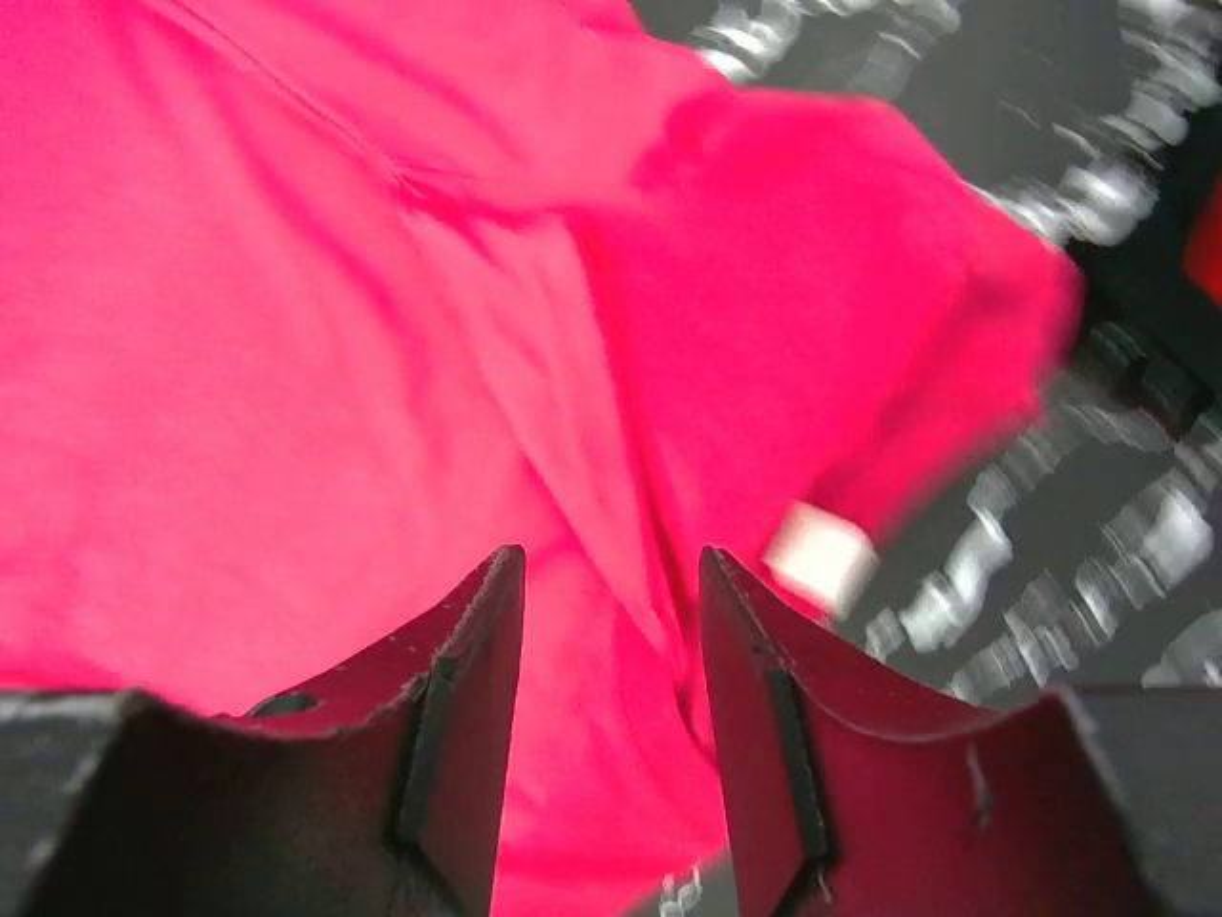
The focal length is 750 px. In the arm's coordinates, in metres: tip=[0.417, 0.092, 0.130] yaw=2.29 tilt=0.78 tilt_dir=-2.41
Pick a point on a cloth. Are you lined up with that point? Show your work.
Cloth: pixel (388, 291)
Where the gripper would land if lowered vertically: (619, 495)
Error right in the picture ≈ -0.079 m
Error up in the picture ≈ 0.072 m
Picture right, in the arm's axes = (cos(yaw), sin(yaw)) = (cos(2.29), sin(2.29)) = (-0.659, 0.752)
Picture up, in the arm's axes = (-sin(yaw), cos(yaw)) = (-0.752, -0.659)
Move = error right * picture right + error up * picture up = -0.079 * (-0.659, 0.752) + 0.072 * (-0.752, -0.659) = (-0.002, -0.107) m
New position = tip + move = (0.417, 0.092) + (-0.002, -0.107) = (0.415, -0.015) m
Length of the move = sqrt((-0.002)^2 + (-0.107)^2) = 0.107 m
Lined up (within 0.02 m)? 0.107 >= 0.02, so no
